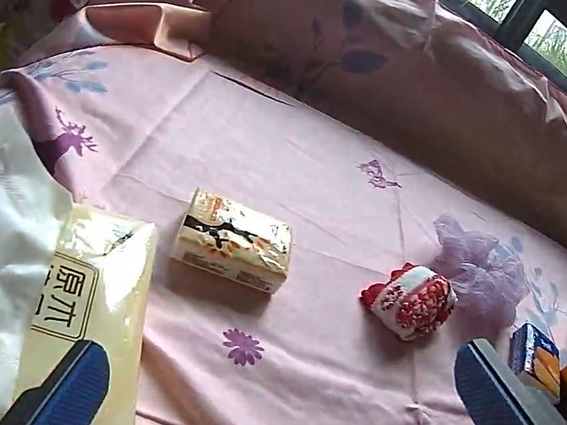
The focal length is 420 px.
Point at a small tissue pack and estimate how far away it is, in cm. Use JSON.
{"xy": [232, 248], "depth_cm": 25.8}
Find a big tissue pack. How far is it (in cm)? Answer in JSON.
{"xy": [90, 324], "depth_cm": 14.7}
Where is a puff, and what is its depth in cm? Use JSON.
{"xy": [484, 268], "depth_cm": 34.7}
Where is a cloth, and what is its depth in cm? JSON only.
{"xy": [413, 304], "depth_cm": 28.3}
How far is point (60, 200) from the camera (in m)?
0.179
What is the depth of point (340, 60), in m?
0.553
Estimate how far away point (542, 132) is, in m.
0.578
